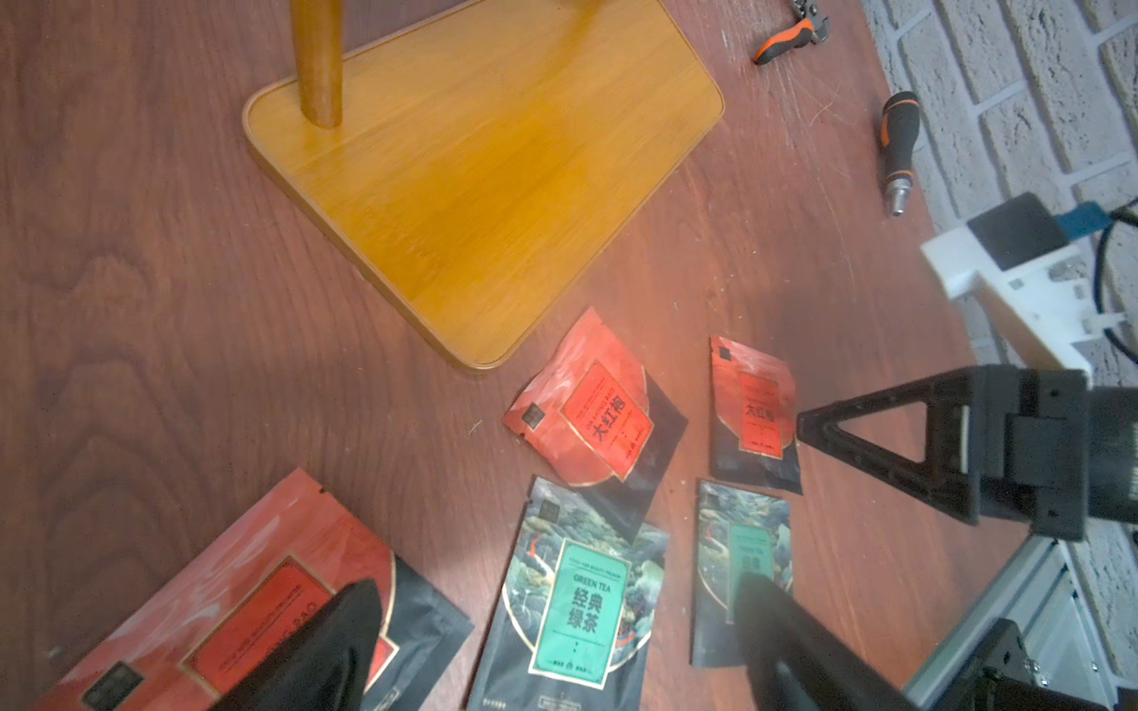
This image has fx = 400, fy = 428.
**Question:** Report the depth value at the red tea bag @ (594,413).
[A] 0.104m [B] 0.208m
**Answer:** B

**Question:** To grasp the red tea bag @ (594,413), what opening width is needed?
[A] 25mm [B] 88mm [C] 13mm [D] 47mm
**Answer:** B

